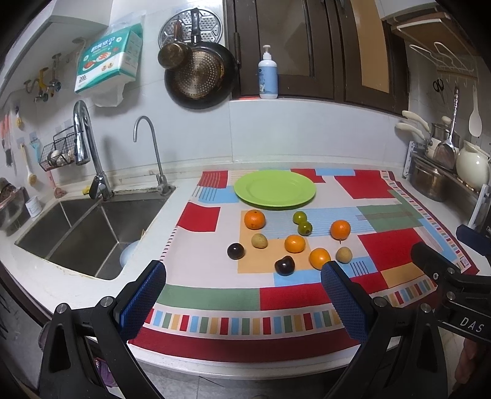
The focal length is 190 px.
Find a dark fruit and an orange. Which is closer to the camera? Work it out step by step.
Dark fruit: at (284, 266), depth ≈ 26.2 cm
Orange: at (254, 220), depth ≈ 35.9 cm
Comparison: 26.2 < 35.9
Closer to the camera: dark fruit
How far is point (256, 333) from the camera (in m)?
0.194
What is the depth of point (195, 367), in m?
0.154
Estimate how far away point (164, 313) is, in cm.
21.8
